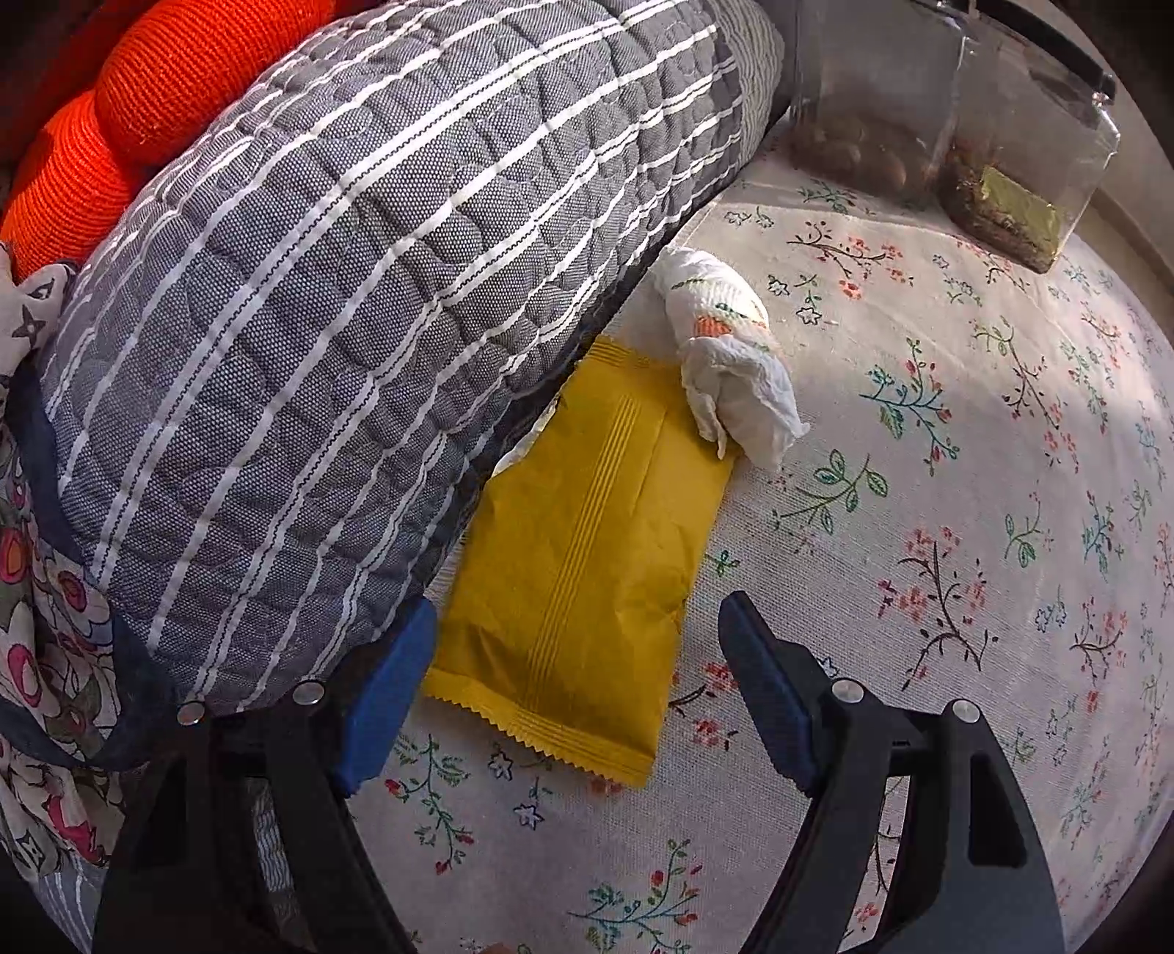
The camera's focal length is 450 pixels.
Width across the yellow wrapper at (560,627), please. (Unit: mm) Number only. 66
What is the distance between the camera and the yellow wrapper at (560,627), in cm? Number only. 11.3
